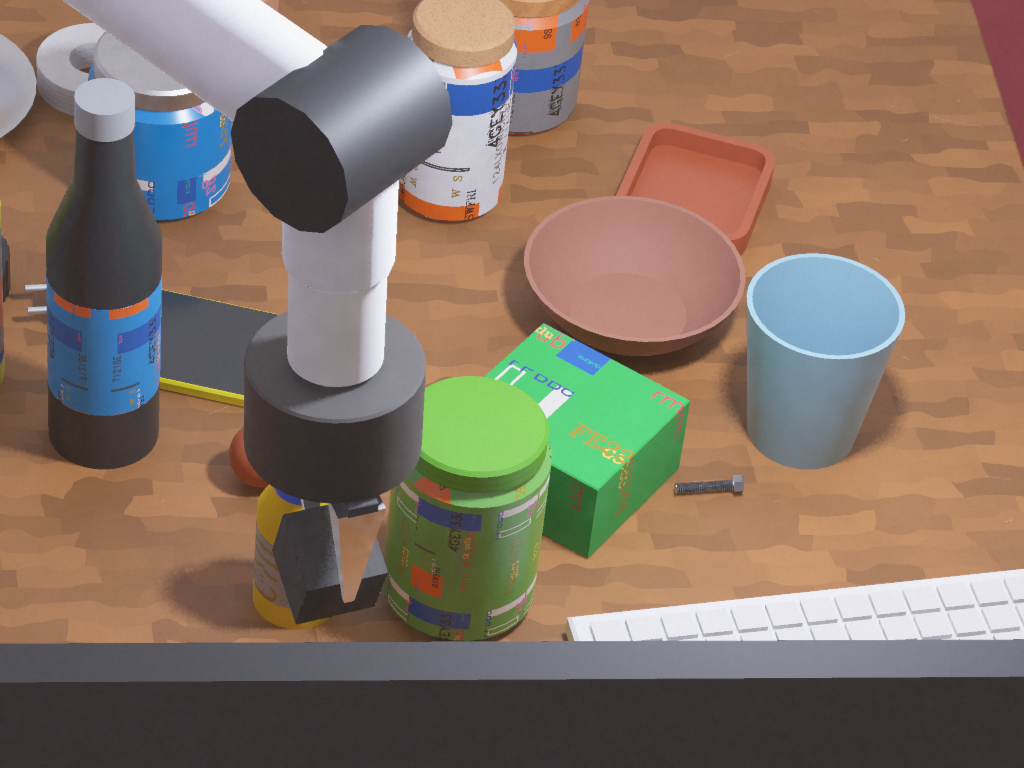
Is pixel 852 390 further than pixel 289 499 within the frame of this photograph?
Yes

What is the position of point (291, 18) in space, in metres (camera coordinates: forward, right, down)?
(2.085, -0.140, -0.232)

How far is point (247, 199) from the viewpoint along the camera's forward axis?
1950 millimetres

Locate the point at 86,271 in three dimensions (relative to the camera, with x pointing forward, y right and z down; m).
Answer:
(1.679, -0.218, -0.058)

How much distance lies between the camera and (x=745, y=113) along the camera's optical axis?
205.3cm

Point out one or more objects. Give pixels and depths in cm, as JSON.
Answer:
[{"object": "jar", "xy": [470, 512], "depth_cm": 163.1}, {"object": "tray", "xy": [703, 176], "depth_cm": 199.9}]

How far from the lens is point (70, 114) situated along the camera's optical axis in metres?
1.994

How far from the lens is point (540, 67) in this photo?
1.977 metres

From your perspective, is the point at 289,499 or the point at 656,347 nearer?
the point at 289,499

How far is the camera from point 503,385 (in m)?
1.667

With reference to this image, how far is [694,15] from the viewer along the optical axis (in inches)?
83.67

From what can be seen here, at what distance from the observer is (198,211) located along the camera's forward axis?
1.927 meters

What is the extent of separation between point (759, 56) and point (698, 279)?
245 mm

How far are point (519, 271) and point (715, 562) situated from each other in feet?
0.826

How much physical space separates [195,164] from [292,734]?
2.238ft

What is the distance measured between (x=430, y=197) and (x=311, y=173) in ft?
1.925

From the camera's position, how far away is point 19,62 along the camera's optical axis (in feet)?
6.580

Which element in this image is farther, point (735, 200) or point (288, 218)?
point (735, 200)
